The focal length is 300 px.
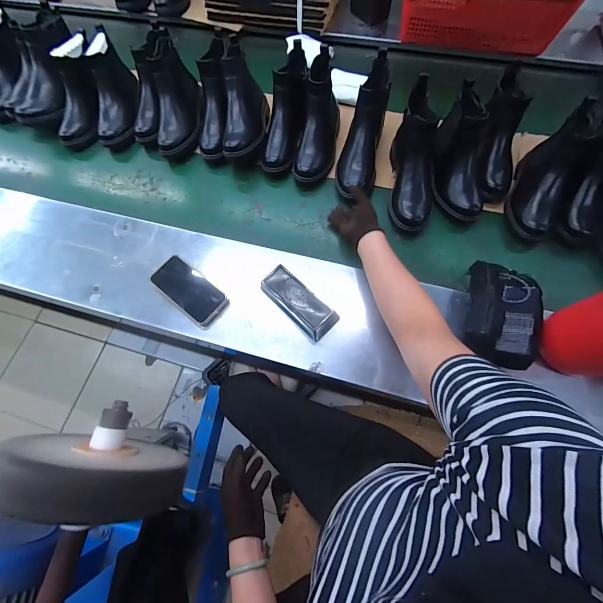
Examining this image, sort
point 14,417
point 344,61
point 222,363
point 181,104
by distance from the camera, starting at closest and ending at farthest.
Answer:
1. point 181,104
2. point 344,61
3. point 222,363
4. point 14,417

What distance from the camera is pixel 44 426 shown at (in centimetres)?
149.5

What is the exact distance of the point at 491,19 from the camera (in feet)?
2.40

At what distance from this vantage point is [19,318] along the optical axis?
1.41m

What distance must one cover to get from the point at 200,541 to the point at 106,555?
0.31m

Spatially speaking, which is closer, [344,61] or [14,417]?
[344,61]

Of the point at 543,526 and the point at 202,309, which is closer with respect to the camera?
the point at 543,526

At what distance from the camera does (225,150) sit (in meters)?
0.69

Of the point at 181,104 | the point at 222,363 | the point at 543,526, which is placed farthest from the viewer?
the point at 222,363

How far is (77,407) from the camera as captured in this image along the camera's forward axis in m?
1.26

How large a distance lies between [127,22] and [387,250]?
1145mm

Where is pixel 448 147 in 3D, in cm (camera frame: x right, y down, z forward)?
(31.0, -32.6, 62.8)

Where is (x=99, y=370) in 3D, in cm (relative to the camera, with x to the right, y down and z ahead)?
(-89.7, 30.8, 130.7)

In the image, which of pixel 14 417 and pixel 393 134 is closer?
pixel 393 134

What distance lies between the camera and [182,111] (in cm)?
76.1

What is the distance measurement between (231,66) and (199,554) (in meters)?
1.14

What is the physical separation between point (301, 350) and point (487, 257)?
1.437 ft

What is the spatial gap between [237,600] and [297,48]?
1.01 meters

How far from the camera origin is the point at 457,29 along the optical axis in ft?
2.53

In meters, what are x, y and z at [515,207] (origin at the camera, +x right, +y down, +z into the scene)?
(0.462, -0.203, 0.642)

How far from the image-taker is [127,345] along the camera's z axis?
1.35m

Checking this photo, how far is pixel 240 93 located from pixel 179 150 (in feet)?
0.70

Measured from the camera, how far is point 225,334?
0.58 metres
